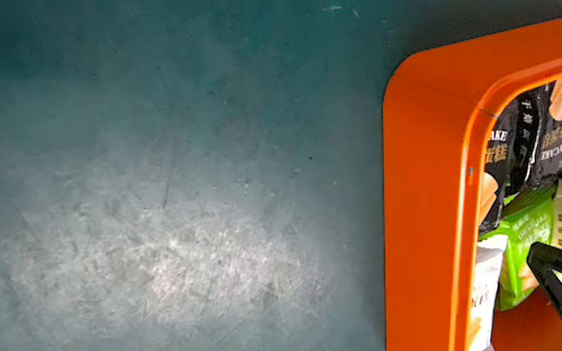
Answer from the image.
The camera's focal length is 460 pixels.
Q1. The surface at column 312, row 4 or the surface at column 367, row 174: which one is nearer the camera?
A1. The surface at column 312, row 4.

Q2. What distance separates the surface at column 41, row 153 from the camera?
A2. 15.6 centimeters.

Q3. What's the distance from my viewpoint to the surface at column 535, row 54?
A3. 18.1 centimeters.

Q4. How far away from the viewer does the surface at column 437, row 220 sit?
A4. 18.7 centimeters.

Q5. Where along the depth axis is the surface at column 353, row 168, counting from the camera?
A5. 21.0 centimeters.

